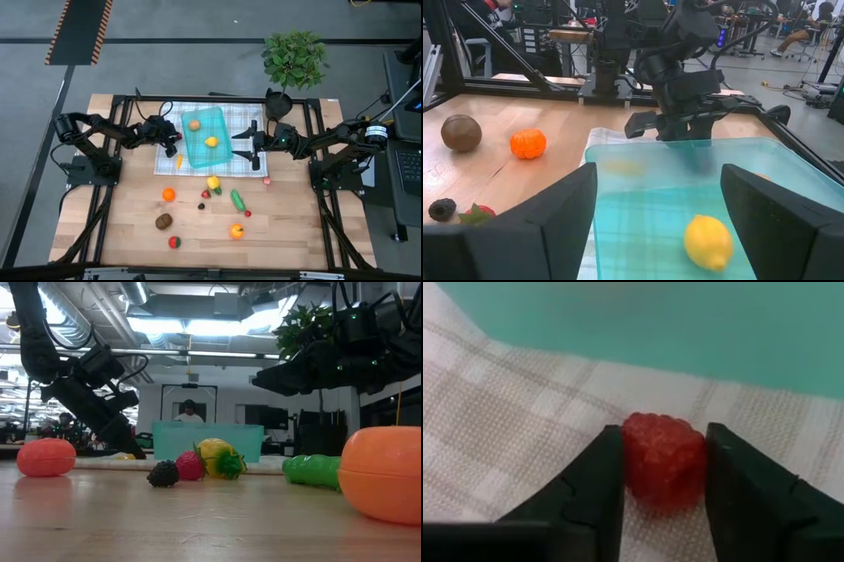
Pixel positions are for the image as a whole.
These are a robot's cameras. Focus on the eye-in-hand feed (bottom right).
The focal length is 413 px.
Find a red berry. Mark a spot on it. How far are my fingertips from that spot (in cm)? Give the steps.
Where the fingertips would meet: at (666, 444), depth ≈ 11.0 cm
Red berry: at (663, 459), depth ≈ 9.5 cm
Ahead = object depth − fingertip depth = 9.5 − 11.0 = -1.5 cm
Right of the fingertips ≈ -0.2 cm
Down from the fingertips ≈ 0.1 cm
Distance = √(ahead² + right² + down²) = √((-1.5)² + (-0.2)² + 0.1²) = 1.5 cm
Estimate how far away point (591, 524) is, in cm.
6.0
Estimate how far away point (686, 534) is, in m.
0.10
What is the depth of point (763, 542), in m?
0.07
